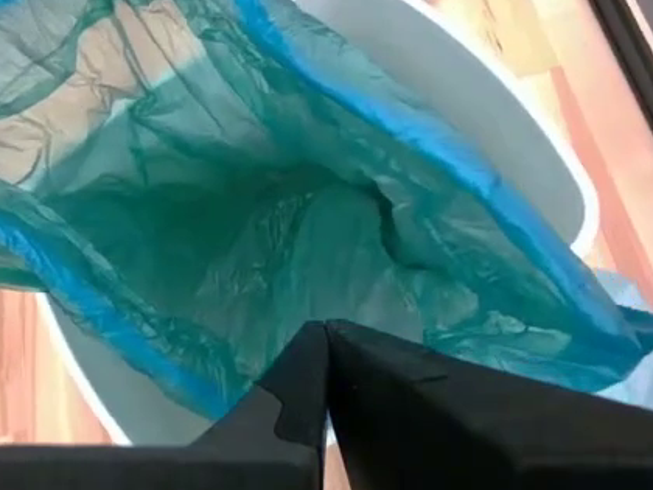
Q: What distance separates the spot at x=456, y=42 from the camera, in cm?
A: It's roughly 24 centimeters from the lens.
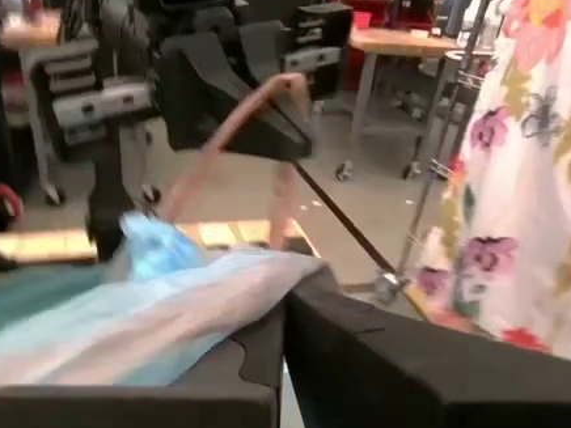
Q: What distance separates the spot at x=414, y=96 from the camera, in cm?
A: It's roughly 389 centimeters from the lens.
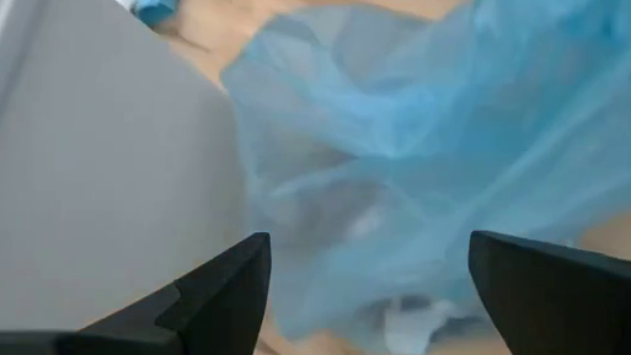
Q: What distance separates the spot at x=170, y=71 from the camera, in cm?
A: It's roughly 26 centimeters from the lens.
